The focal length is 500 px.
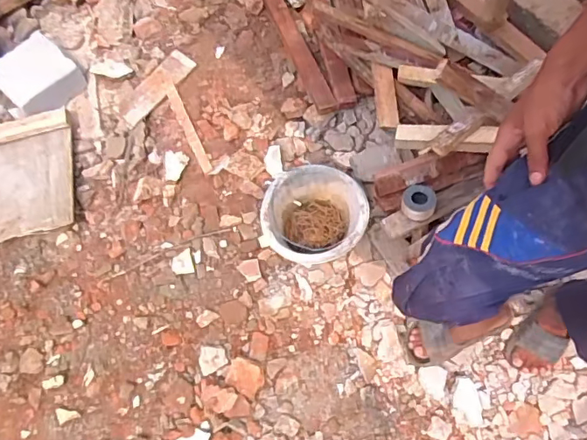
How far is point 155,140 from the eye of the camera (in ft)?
4.909

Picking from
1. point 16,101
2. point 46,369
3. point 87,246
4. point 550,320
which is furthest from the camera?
point 16,101

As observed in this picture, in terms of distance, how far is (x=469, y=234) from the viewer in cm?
59.6

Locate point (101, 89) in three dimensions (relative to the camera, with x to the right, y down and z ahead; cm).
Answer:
(-60.5, -41.3, 160.2)

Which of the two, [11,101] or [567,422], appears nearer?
[567,422]

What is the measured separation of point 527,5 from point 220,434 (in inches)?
60.15

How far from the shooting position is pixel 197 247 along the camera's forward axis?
1.379 m

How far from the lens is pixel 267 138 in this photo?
4.901 feet

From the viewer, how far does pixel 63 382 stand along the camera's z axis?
49.10 inches

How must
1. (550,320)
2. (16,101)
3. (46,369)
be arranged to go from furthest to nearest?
1. (16,101)
2. (46,369)
3. (550,320)

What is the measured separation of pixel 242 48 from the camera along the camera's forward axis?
5.258ft

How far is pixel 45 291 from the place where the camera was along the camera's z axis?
1.335 m

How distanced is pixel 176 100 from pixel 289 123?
349 mm

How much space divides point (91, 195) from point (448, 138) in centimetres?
99.2

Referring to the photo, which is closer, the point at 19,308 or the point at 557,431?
the point at 557,431

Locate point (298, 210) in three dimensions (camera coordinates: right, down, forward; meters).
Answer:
(0.016, -0.026, 1.361)

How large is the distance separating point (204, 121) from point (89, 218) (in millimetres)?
429

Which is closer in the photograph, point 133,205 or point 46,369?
point 46,369

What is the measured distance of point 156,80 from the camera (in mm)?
1527

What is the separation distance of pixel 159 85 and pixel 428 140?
0.816 m

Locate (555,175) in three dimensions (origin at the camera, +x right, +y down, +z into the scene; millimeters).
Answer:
(283, -48, 527)

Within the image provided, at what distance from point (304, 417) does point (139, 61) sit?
1.179m

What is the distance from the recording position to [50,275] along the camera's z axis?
4.444 feet
